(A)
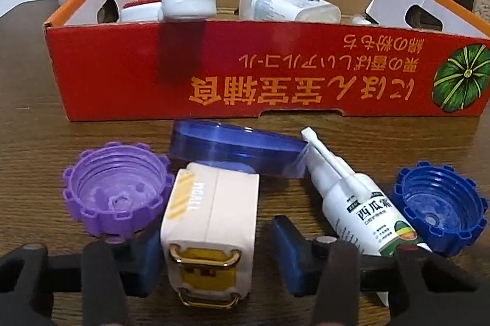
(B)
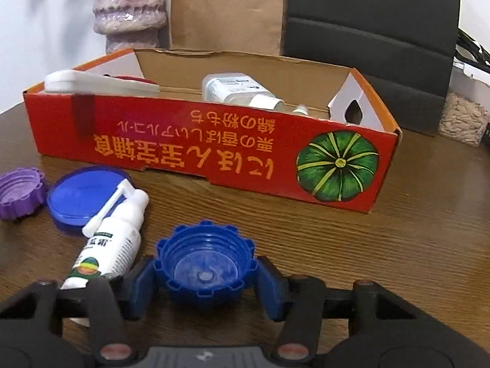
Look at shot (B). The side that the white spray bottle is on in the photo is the left.
